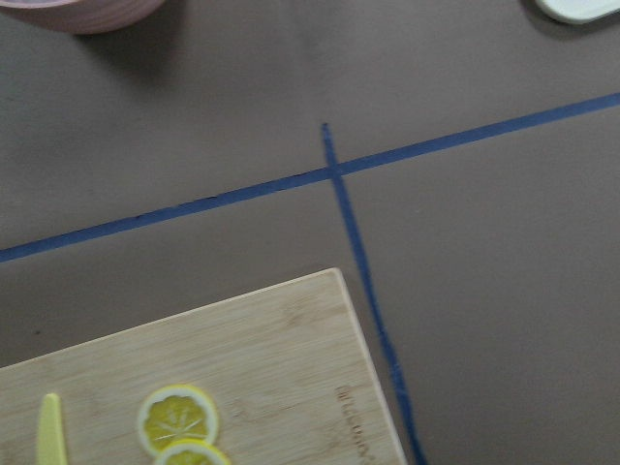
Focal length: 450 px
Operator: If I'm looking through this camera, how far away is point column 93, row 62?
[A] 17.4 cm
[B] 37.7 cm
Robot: B
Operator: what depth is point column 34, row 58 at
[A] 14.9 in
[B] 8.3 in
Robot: A
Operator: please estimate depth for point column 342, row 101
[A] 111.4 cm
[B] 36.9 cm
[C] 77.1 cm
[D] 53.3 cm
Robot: B
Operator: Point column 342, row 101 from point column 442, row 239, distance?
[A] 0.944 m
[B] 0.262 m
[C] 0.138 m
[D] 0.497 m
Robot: C
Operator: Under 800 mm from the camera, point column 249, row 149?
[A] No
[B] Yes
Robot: B
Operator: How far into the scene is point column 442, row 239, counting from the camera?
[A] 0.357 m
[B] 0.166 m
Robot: A
